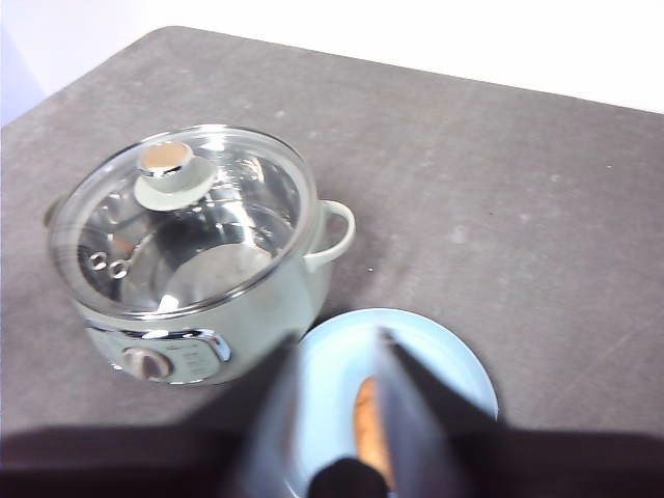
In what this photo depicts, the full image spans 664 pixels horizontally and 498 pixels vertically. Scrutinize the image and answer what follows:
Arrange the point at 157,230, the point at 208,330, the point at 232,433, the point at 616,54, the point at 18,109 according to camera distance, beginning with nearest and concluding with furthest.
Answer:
the point at 232,433, the point at 208,330, the point at 157,230, the point at 616,54, the point at 18,109

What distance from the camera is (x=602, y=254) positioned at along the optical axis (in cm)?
52.0

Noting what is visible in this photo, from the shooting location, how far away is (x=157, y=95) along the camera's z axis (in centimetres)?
81.7

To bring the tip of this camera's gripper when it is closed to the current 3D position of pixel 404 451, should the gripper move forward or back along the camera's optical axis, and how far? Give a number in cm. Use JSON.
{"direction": "back", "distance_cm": 3.5}

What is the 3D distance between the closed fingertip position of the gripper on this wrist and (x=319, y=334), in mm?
336

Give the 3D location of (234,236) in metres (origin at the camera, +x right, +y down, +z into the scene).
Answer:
(-0.125, -0.014, 0.555)

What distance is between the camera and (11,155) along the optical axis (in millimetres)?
737

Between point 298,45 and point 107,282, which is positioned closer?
point 107,282

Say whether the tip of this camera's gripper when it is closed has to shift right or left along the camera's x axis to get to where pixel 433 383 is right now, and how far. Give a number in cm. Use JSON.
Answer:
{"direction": "right", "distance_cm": 1.9}

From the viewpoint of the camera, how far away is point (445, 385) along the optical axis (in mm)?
94

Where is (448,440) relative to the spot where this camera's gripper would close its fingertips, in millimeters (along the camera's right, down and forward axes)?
(17, 5, -59)

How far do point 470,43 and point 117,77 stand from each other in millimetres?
632

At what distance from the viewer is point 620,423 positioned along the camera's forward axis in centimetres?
40.5

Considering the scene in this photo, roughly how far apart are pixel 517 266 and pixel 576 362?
0.393 ft

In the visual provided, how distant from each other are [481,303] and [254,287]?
24.9cm

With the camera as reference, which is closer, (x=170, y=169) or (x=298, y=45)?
(x=170, y=169)

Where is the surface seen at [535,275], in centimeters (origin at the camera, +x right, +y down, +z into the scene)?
(21.3, 3.0, 51.1)

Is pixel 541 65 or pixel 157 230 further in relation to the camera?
pixel 541 65

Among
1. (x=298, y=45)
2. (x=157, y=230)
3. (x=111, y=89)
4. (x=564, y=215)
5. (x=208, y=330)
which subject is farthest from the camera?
(x=298, y=45)

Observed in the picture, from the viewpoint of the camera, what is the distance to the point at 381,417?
0.361 metres

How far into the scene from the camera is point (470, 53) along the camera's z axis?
75.3 centimetres

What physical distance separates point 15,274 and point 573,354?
2.088 ft

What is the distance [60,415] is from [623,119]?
78.5cm

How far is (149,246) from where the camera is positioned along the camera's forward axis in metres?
0.510

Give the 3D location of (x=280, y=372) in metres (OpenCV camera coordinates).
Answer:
(-0.013, 0.026, 0.098)

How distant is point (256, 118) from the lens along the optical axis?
2.460 feet
